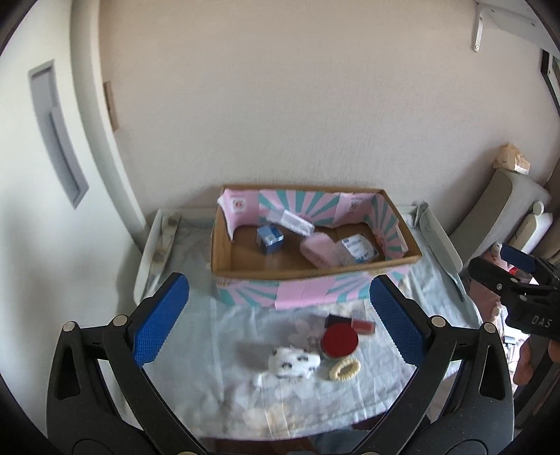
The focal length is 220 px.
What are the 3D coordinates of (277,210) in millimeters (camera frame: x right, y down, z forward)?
(-3, -41, 403)

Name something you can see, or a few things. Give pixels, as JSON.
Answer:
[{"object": "white door", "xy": [42, 147]}]

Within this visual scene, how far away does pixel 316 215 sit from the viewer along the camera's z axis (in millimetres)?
424

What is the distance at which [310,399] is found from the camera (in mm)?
242

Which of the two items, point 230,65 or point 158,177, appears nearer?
point 230,65

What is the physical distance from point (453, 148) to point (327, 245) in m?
0.371

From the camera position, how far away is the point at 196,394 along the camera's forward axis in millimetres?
238

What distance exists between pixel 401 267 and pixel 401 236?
72 millimetres

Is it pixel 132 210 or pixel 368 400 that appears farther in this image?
pixel 132 210

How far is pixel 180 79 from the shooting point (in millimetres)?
239

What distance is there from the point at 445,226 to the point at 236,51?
0.688 metres

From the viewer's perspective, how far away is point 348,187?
0.412 m

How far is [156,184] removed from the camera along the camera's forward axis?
35.8 centimetres

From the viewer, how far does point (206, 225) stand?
1.474 feet

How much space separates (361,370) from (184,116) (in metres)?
0.493

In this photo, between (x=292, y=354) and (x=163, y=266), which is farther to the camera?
(x=163, y=266)

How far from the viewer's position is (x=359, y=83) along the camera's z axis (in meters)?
0.269

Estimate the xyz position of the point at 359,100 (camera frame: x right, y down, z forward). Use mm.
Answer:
(135, -221, 291)
